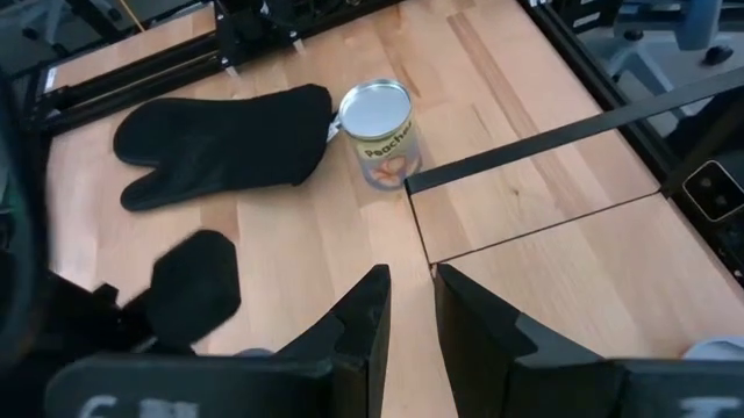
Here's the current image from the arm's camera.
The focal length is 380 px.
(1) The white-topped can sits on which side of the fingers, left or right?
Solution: Left
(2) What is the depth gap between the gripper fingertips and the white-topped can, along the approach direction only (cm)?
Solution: 26.0 cm
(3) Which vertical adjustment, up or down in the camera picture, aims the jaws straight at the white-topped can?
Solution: Up
